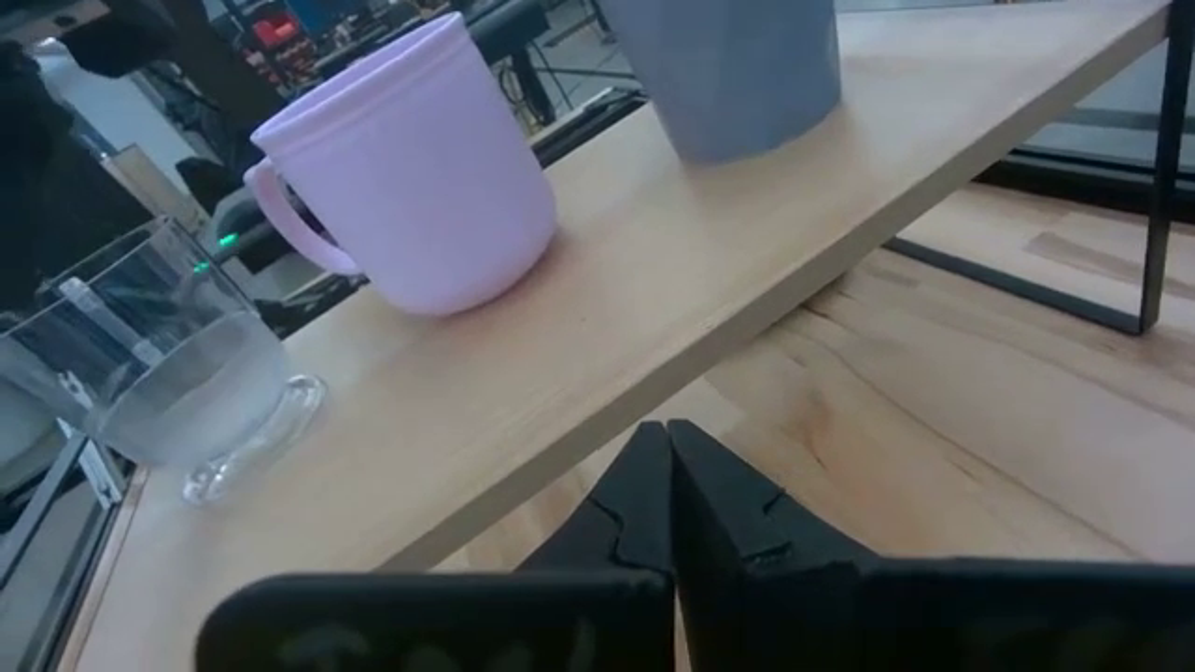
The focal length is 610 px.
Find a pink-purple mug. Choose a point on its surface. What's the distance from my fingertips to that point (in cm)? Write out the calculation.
Where the fingertips would meet: at (658, 442), depth: about 10.9 cm
Pink-purple mug: at (421, 178), depth: about 20.4 cm
Ahead = object depth - fingertip depth = 20.4 - 10.9 = 9.5 cm
Right of the fingertips: about -7.1 cm
Down from the fingertips: about -7.3 cm
Distance = sqrt(ahead^2 + right^2 + down^2) = sqrt(9.5^2 + (-7.1)^2 + (-7.3)^2) = 13.9 cm
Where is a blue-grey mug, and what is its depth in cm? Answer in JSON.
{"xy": [729, 66], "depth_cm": 21.5}
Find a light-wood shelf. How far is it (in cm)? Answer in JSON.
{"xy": [747, 245], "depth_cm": 19.4}
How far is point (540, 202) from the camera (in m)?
0.241
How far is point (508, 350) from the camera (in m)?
0.211
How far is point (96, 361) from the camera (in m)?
0.207
